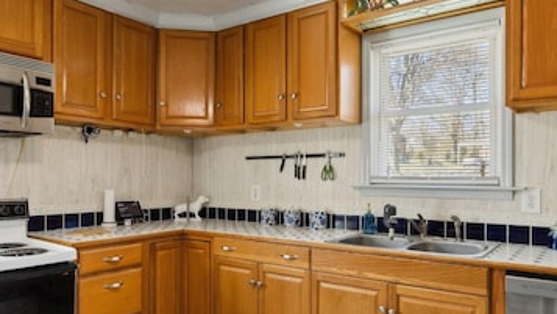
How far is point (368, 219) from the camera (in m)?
2.87
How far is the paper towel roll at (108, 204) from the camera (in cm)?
320.5
